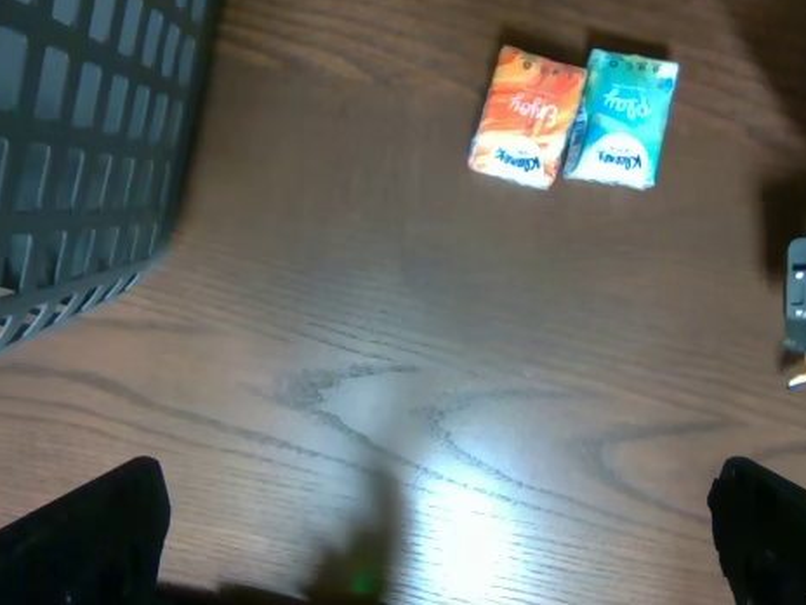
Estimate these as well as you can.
For my lab report, what is the width of the teal packet near [621, 124]? Answer in inches. A rough figure will do. Tell me briefly. Answer: 2 in wide.
Determine the physical width of the orange packet near [530, 106]. Answer in inches. A rough figure will do. Tell me briefly. Answer: My estimate is 2 in.
How far back from the lens is the orange packet near [530, 106]? Answer in inches. A rough figure will do. Tell me briefly. Answer: Roughly 13 in from the viewpoint.
Tell me the distance between the camera and the teal packet near [621, 124]. Answer in inches. A rough figure will do. Tell me briefly. Answer: Somewhere near 13 in.
What's the end-to-end length of the orange packet near [530, 106]? Answer in inches. A rough figure will do. Tell me briefly. Answer: Probably 3 in.
